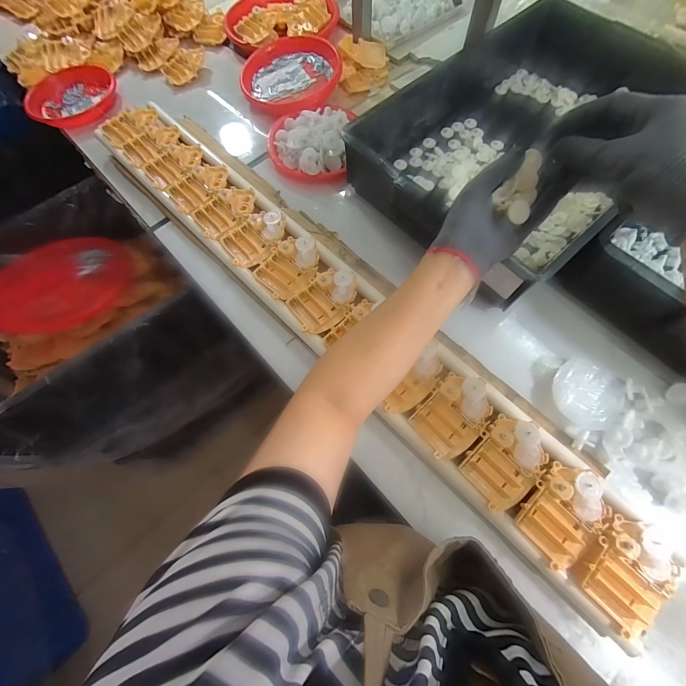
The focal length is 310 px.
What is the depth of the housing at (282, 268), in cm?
44.8
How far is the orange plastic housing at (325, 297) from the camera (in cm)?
42.7
